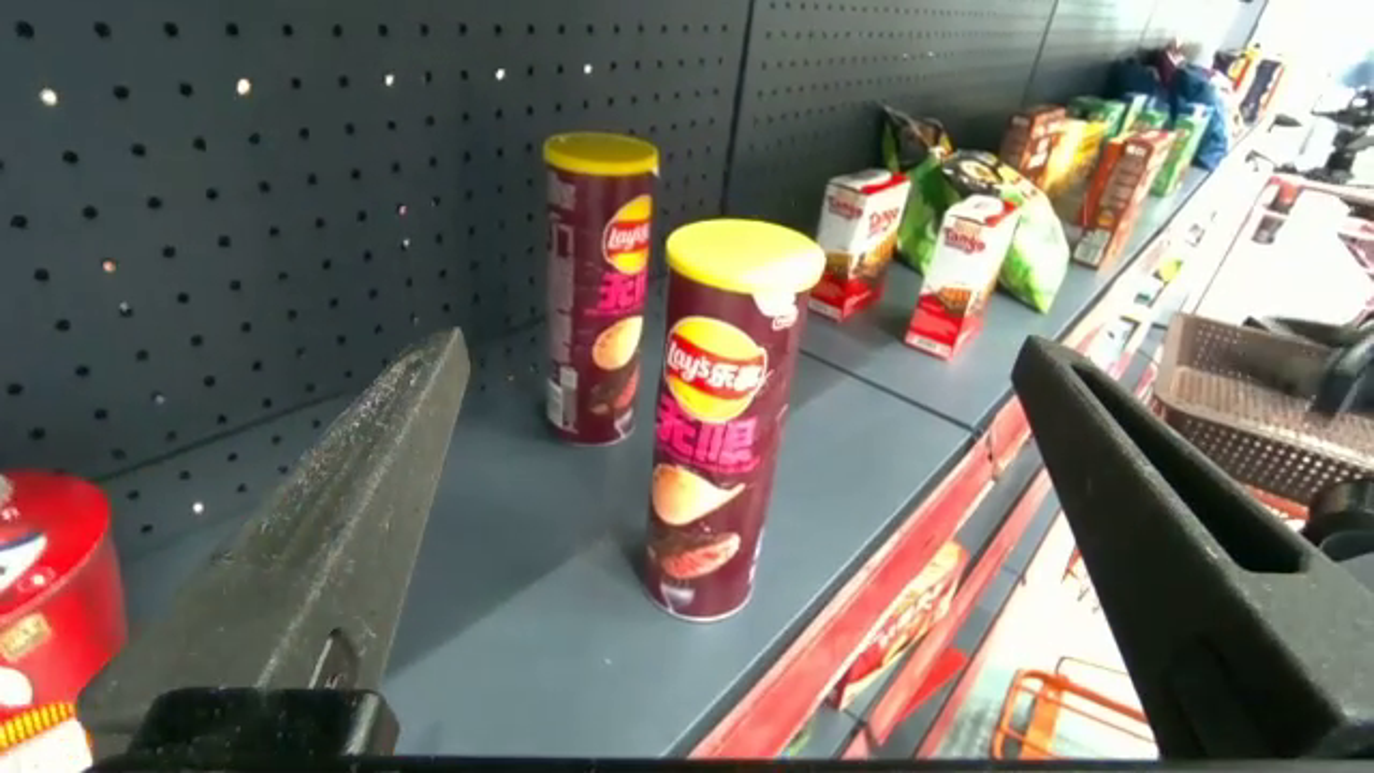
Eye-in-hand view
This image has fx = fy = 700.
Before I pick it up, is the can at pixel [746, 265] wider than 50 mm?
yes

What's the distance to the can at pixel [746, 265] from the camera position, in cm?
approximately 31.9 cm

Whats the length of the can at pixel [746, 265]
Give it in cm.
approximately 21.7 cm

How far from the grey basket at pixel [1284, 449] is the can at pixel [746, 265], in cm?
approximately 79.4 cm

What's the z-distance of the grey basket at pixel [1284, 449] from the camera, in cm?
approximately 77.3 cm

